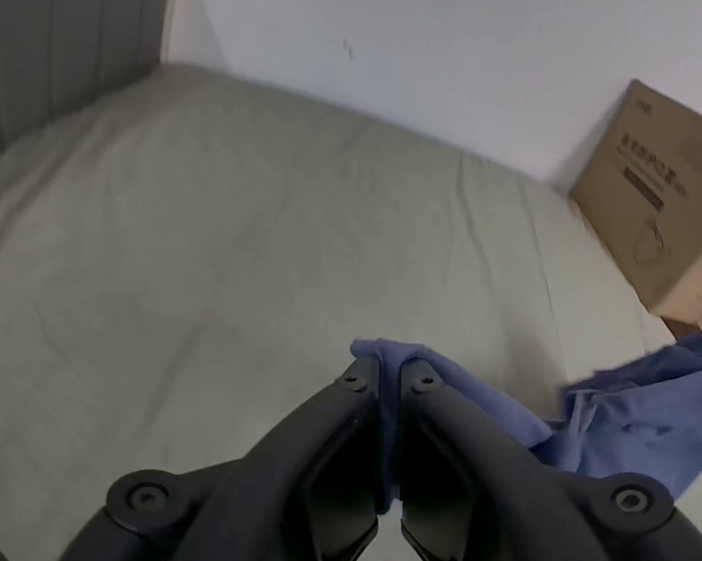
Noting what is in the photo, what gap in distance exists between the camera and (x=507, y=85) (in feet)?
2.740

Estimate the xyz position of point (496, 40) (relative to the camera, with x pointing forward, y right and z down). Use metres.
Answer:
(0.742, 0.410, -0.679)

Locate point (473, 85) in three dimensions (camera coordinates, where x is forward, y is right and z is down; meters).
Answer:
(0.853, 0.362, -0.577)

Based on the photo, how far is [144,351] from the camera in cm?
31.3

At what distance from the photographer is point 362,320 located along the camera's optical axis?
0.426 metres

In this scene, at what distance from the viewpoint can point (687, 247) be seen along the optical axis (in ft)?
1.817

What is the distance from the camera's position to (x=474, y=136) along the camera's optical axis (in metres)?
0.973

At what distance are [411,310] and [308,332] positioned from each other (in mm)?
146

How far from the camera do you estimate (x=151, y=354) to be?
0.315 metres

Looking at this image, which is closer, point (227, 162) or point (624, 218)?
point (227, 162)

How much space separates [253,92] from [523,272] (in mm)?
817

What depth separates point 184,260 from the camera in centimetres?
40.3

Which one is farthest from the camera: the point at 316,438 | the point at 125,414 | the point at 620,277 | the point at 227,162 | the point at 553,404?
the point at 620,277

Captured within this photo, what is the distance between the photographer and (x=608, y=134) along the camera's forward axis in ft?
2.854

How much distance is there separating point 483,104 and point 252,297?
907 millimetres

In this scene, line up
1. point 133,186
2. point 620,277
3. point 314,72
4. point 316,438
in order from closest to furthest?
point 316,438, point 133,186, point 620,277, point 314,72

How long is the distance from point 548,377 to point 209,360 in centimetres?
44.3

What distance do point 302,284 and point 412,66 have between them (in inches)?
30.46

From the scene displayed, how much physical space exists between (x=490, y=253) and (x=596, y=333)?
0.864 ft

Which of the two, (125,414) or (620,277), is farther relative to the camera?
(620,277)

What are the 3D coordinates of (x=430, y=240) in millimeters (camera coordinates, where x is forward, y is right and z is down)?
(582, 139, -69)

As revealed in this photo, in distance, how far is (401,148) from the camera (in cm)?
82.7

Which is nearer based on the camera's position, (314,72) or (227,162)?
(227,162)
